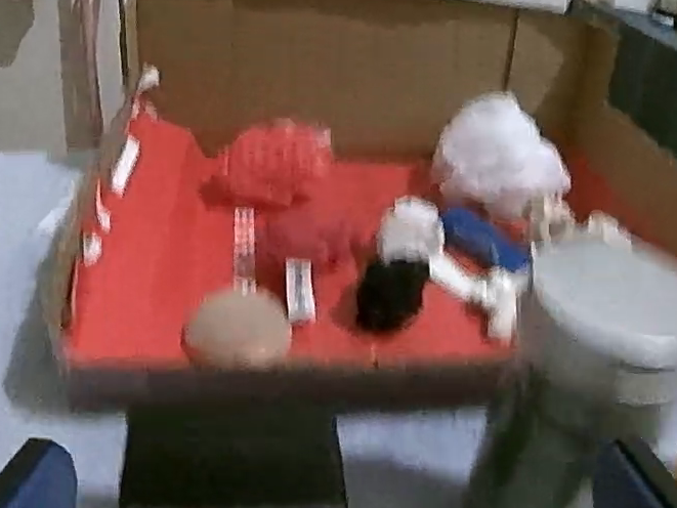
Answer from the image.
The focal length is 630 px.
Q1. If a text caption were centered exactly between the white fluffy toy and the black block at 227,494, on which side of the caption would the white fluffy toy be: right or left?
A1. right

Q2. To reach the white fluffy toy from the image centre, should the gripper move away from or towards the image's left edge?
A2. away from

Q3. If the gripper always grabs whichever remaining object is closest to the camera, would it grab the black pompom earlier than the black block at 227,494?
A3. no

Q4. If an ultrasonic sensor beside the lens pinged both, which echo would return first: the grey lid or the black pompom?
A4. the grey lid

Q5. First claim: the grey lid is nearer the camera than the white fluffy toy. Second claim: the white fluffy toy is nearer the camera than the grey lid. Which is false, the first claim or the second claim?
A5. the second claim

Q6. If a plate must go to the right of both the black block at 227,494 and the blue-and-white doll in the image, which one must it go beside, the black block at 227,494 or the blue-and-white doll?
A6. the blue-and-white doll

